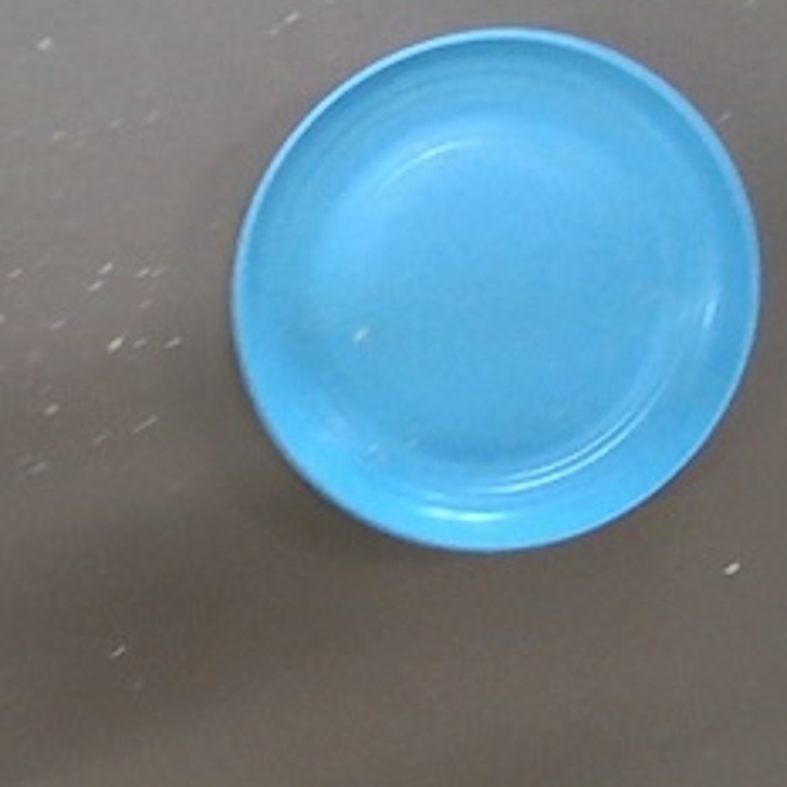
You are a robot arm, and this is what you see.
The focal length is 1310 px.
Question: To pick up the blue plate @ <498, 288>, how wide is it across in centimetres? Digits only.
Answer: 20.0

Question: Checking: how far is the blue plate @ <498, 288> from my camera right now in centimetres? Digits only.
Answer: 50.8

